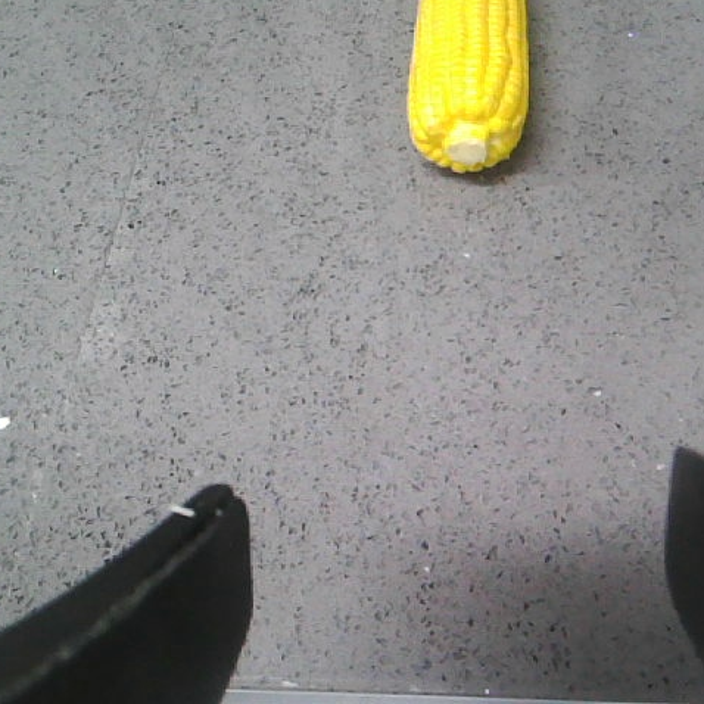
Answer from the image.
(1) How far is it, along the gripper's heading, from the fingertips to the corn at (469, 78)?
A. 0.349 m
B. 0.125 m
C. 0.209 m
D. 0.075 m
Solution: C
